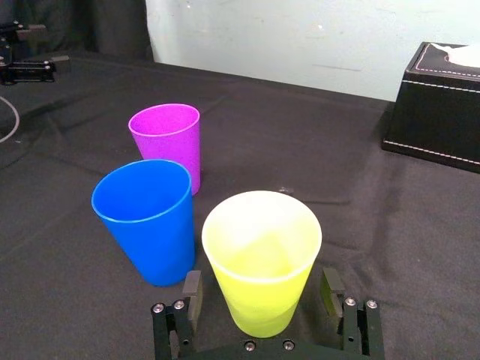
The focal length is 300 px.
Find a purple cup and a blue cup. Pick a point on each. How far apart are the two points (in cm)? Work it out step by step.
Purple cup: at (169, 142), depth ≈ 24.7 cm
Blue cup: at (142, 200), depth ≈ 23.0 cm
Difference in the image plane ≈ 5.0 cm
Depth difference = 24.7 - 23.0 = 1.7 cm
Distance = √(difference in the image plane² + depth difference²) = √(5.0² + 1.7²) = 5.3 cm
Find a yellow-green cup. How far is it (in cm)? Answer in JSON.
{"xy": [262, 236], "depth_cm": 19.3}
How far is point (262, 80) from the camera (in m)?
0.549
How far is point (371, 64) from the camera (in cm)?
68.3
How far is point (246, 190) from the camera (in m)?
0.311
